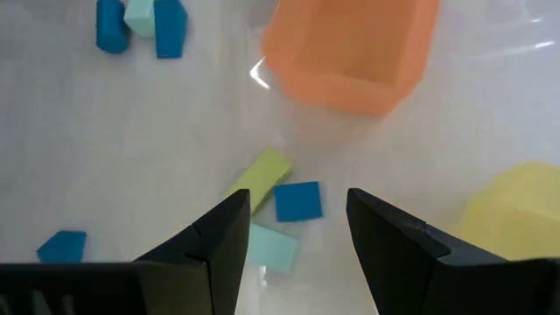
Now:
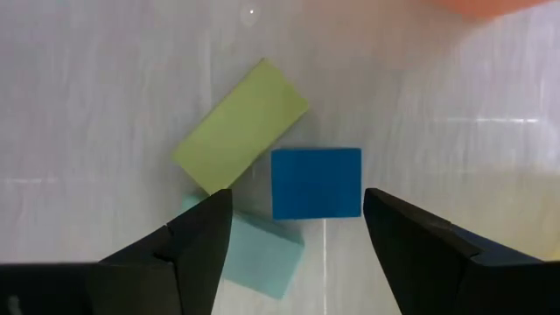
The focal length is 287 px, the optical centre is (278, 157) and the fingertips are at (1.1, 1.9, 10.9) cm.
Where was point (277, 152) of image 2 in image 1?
[277, 187]
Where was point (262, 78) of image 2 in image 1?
[270, 154]
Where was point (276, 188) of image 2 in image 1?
[279, 204]
